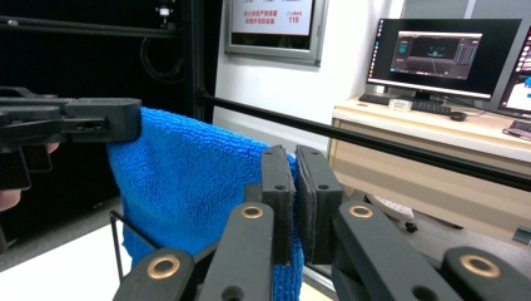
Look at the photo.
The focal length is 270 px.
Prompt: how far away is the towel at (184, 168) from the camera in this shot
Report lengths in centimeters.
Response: ~16.6 centimeters.

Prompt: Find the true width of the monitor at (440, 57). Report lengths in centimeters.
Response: ~37.3 centimeters.

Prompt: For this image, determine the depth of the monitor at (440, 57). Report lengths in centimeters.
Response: ~137.5 centimeters.

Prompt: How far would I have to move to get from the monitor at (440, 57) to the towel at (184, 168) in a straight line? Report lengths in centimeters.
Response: ~160.7 centimeters.

